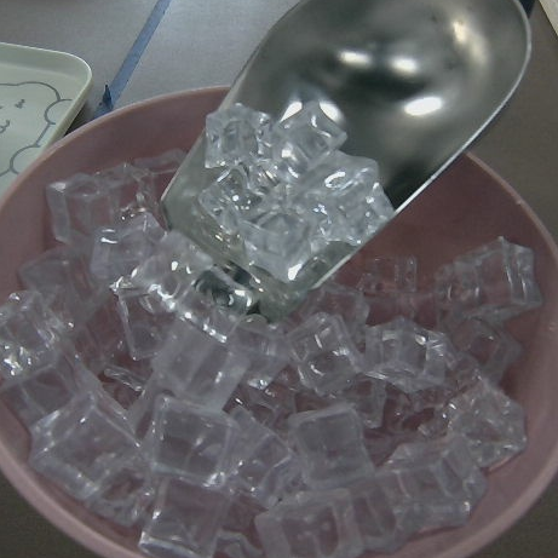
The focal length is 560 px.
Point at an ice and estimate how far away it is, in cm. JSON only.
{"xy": [326, 436], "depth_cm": 18.6}
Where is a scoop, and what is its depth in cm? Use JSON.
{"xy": [412, 64], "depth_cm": 20.0}
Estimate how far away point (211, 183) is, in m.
0.186
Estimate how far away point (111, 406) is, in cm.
17.6
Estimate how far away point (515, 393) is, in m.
0.200
